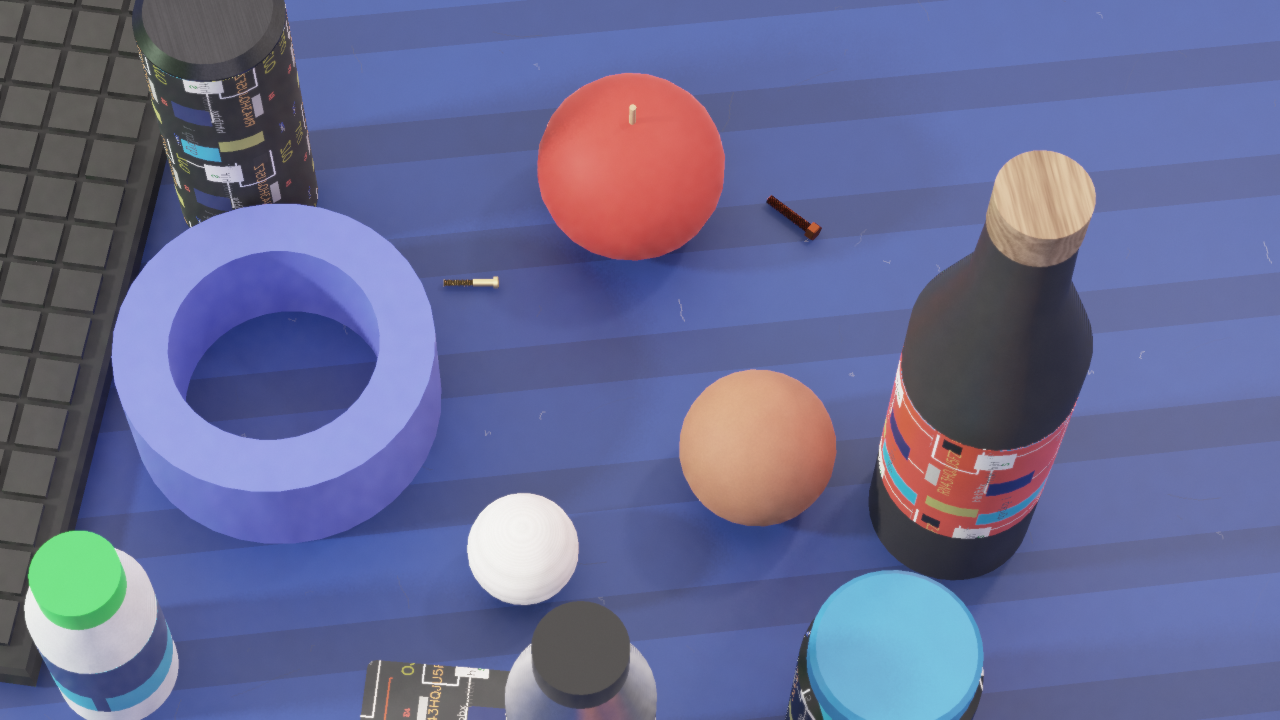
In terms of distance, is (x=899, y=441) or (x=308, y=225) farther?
(x=308, y=225)

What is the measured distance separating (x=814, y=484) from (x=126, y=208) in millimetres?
287

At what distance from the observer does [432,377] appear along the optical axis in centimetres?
97.1

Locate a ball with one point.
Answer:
(523, 549)

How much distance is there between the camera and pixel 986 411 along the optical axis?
33.81 inches

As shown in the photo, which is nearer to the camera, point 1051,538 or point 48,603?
point 48,603

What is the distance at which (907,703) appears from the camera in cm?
85.7

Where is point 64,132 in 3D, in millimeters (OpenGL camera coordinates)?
(-223, 88, -1045)

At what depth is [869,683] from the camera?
0.860 metres

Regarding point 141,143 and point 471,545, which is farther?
point 141,143

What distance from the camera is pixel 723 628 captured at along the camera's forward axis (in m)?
0.975

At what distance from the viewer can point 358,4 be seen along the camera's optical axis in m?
1.090

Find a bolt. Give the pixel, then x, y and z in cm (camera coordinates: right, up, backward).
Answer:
[474,282], at (-6.3, 3.0, -103.1)

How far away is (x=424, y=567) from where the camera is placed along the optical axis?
0.983 meters

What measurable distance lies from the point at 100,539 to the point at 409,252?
20.4 cm

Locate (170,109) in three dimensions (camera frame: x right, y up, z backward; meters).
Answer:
(-0.165, 0.088, -0.947)

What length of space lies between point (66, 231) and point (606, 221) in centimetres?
20.8

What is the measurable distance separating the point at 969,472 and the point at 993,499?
0.080 feet

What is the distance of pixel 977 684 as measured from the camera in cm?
86.2
